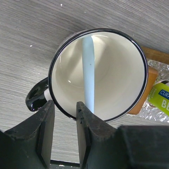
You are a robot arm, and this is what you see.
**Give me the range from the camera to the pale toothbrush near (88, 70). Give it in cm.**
around 14.7 cm

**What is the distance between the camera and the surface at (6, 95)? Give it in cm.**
around 23.9 cm

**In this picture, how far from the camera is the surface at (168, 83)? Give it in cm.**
around 20.1 cm

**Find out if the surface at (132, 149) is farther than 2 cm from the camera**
yes

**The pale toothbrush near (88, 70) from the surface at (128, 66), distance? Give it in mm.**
around 44 mm

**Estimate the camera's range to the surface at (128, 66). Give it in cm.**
around 16.2 cm

